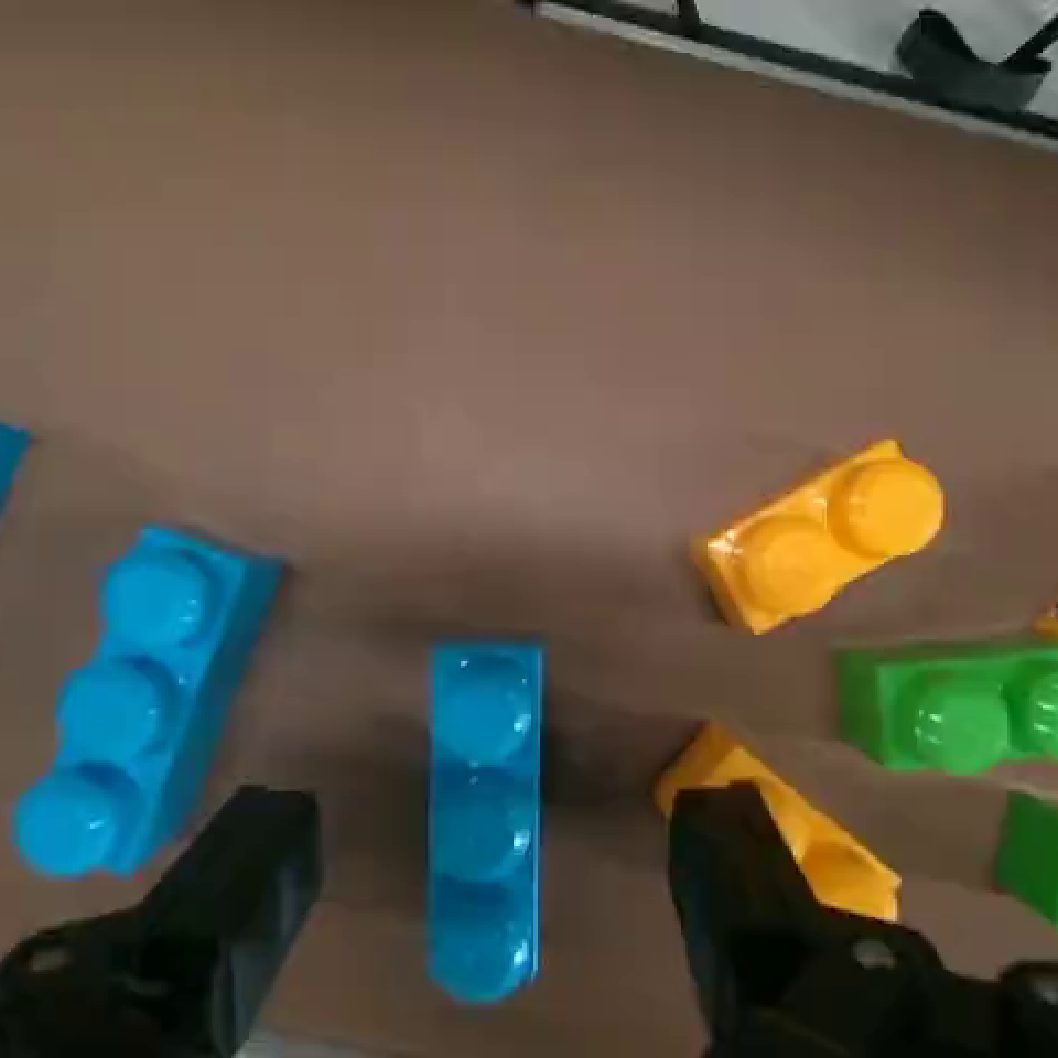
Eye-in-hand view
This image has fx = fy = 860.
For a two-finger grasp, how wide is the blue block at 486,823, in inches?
1.1 inches

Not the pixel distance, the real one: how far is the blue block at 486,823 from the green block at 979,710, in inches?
5.3 inches

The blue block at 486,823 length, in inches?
3.6 inches

